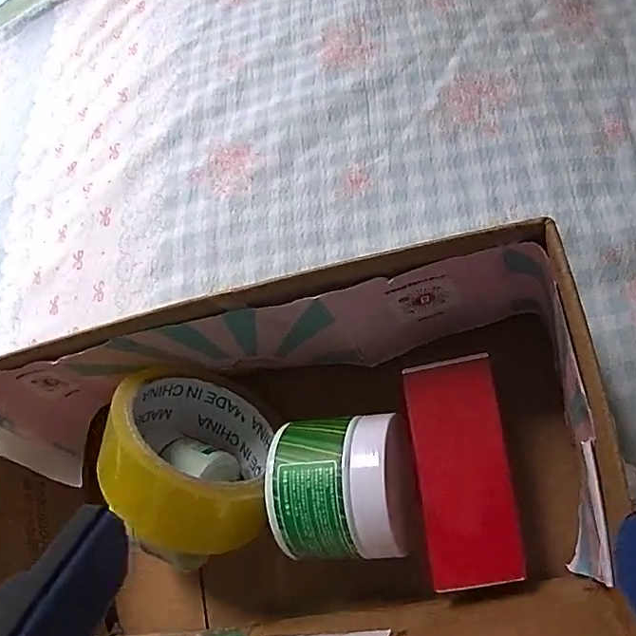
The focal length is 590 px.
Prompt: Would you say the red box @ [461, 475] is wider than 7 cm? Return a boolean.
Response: False

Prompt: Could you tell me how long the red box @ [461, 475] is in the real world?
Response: 10.9 cm

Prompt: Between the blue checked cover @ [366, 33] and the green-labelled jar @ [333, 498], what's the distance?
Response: 33.0 cm

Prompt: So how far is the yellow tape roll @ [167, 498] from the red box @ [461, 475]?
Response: 13.5 cm

